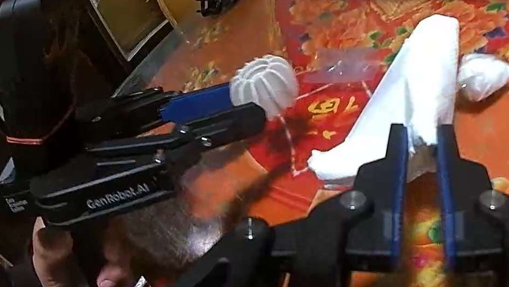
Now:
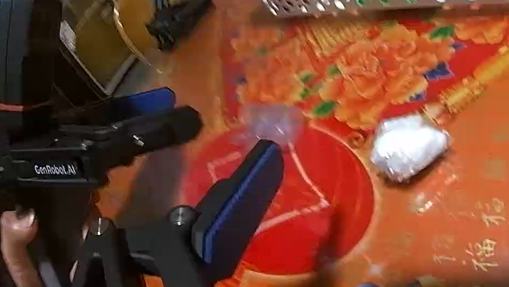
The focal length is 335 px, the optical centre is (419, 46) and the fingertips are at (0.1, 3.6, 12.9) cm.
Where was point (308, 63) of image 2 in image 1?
[375, 25]
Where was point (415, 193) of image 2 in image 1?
[485, 115]
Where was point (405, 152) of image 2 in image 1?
[486, 75]
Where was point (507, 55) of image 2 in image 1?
out of view
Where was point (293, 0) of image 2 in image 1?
out of view
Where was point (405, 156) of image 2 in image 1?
[485, 78]
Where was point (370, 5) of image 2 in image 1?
out of view
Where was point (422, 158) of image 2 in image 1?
[496, 83]
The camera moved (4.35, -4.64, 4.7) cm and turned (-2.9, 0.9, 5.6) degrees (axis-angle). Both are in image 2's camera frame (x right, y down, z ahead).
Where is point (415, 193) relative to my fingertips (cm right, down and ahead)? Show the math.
Match in image 1: (485, 115)
Lens distortion: too large to triangulate
Depth by eye ≈ 16.1 cm
Right of the camera ≈ -0.2 cm
Down from the camera ≈ 7.6 cm
Offset = (right, down, depth) - fingertips = (-0.2, 7.6, 16.1) - (0.1, 3.6, 12.9) = (-0.3, 4.0, 3.2) cm
If I closed now, would that point be between the fingertips? no
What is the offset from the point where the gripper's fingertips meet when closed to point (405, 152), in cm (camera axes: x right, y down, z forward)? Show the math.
Match in image 1: (486, 75)
Lens distortion: small
Corrected for the turn = (486, 75) rotated by (2.9, -0.9, -5.6) degrees = (482, 52)
Shift in y = 52 - 152 = -100 px
Pixels from centre = 52 - 46 = 6 px
Depth = (focal length × move down - pixels from centre × move ahead) / shift = (335 × (-4.64) - 6 × 4.7) / (-100) = (-1554.4 - 28.2) / (-100) = -1582.6 / (-100) = 15.8 cm
Right of the camera ≈ -0.7 cm
Down from the camera ≈ 5.2 cm
Offset = (right, down, depth) - fingertips = (-0.7, 5.2, 15.8) - (0.1, 3.6, 12.9) = (-0.8, 1.6, 2.9) cm
If I closed now, would that point be between the fingertips? no
